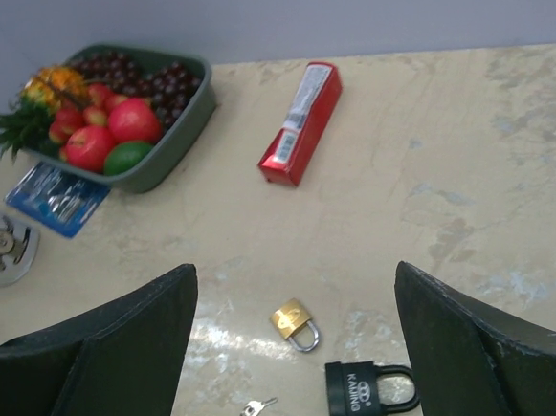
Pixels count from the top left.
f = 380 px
If x increases rightward in the image, is the image x of the black padlock located at (353, 399) minus the image x of the key located at (254, 406) negative or positive?
Answer: positive
In a mirror-image copy of the picture, is the blue packet located at (59, 200) farther left than the key located at (254, 406)?
Answer: no
To touch the blue packet located at (59, 200), would the camera have to travel farther than the key located at (254, 406) is from it?
Answer: yes
Scanning sideways across the image, starting from which edge, right or left, would the blue packet located at (59, 200) turn up later?
Answer: right
